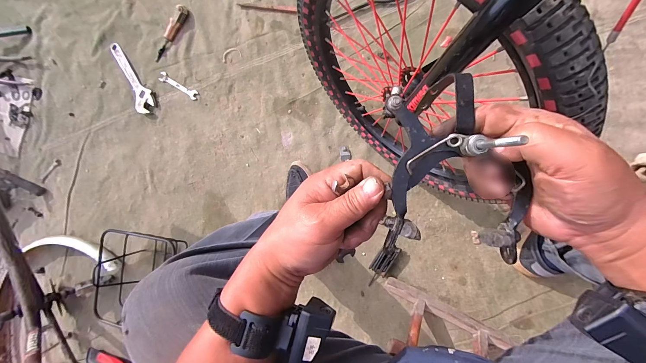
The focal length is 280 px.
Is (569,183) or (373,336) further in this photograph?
(373,336)

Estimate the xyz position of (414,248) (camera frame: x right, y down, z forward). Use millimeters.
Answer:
(230, 169, 695)

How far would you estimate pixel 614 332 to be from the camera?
175mm

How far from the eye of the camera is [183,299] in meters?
0.294

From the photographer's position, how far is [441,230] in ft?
2.229

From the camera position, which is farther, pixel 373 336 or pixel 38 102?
pixel 38 102

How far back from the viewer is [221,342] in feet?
0.778

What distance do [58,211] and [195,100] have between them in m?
0.597

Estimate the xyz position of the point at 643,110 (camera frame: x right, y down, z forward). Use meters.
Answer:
(0.688, -0.153, 0.593)

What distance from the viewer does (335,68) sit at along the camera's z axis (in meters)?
0.588

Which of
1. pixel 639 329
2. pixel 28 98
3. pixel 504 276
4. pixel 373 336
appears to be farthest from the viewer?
pixel 28 98

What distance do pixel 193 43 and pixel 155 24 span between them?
140 millimetres

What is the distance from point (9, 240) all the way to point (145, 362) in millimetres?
725

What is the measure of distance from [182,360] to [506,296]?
687 mm

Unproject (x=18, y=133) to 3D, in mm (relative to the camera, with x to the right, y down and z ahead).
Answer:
(-985, -156, 895)

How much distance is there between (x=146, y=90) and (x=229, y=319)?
2.794ft

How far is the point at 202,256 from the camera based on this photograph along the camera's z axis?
1.235ft

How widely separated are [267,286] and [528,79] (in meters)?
0.324

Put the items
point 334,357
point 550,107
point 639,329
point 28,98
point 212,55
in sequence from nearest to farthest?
point 639,329 → point 550,107 → point 334,357 → point 212,55 → point 28,98

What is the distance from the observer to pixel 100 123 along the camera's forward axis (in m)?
0.872

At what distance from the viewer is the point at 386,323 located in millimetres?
703

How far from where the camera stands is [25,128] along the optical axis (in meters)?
0.897

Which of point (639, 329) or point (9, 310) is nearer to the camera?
point (639, 329)
